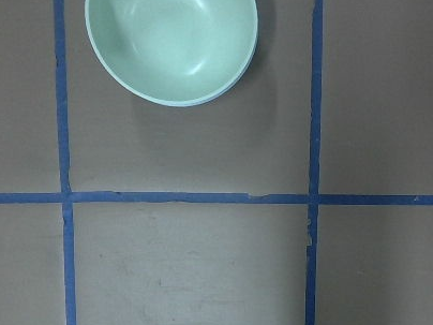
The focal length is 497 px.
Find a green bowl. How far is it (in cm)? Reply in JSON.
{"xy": [172, 36], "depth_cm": 45.9}
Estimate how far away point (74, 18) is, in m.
0.466
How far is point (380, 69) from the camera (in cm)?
47.7
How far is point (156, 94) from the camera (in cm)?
42.5
